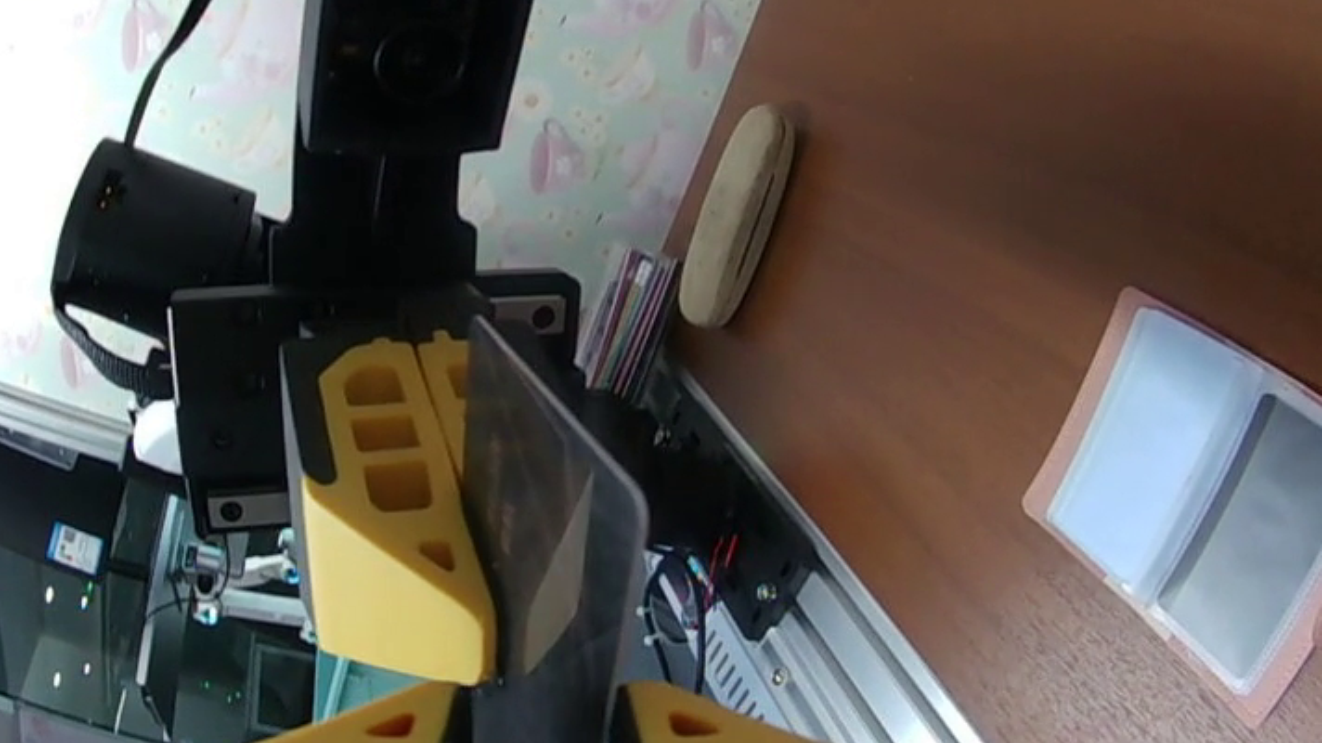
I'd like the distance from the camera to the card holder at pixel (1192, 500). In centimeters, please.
19.9 cm

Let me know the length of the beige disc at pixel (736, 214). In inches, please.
6.5 in

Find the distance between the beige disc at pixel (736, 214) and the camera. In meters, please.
0.518 m

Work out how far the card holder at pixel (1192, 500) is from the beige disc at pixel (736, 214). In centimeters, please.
36.2 cm

